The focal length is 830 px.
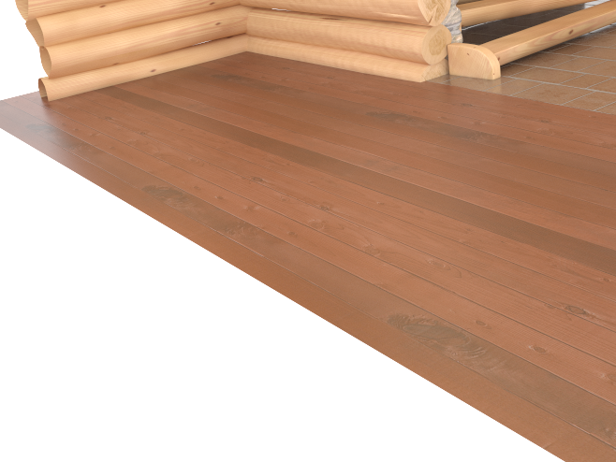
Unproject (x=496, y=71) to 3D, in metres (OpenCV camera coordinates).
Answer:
(1.62, -1.37, 7.02)

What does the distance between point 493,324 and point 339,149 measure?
2691 mm

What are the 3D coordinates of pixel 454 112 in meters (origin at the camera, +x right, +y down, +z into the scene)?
(1.13, -0.91, 6.32)

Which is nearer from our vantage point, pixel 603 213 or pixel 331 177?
pixel 603 213

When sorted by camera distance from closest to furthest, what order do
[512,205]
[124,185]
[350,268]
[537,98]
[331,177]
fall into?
[350,268]
[512,205]
[331,177]
[124,185]
[537,98]

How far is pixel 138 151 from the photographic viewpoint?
6540 mm

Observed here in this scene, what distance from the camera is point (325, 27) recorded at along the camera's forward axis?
834 cm

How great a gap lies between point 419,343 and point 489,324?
0.31 m

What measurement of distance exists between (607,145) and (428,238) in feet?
5.45

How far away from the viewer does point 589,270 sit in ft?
12.3

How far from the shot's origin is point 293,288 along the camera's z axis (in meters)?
4.03

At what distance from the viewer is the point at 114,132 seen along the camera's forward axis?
7177 mm

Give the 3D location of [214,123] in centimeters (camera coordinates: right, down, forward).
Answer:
(-77, -89, 698)

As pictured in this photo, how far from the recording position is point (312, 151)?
593cm

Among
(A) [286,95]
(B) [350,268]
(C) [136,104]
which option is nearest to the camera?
(B) [350,268]

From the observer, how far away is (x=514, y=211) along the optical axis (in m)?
4.47

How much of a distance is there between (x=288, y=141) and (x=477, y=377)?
3.43 metres

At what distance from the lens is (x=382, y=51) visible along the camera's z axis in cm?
768

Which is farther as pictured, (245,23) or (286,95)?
(245,23)

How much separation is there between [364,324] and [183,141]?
343 cm

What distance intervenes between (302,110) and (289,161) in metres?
1.28

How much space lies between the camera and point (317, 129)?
253 inches

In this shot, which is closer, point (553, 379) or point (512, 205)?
point (553, 379)
